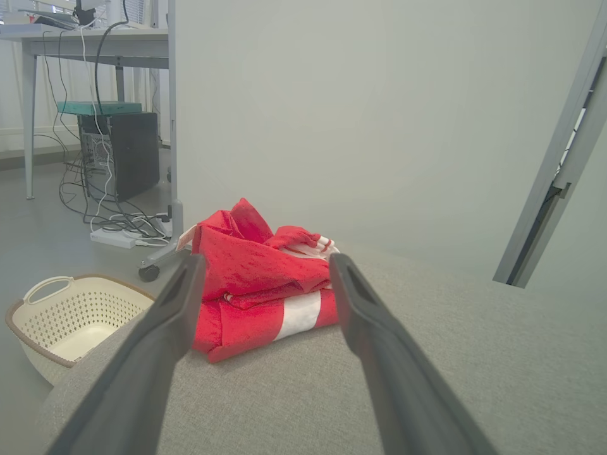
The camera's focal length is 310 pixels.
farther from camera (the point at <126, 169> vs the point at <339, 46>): point at <126, 169>
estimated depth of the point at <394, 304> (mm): 372
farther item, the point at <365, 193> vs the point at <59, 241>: point at <59, 241>
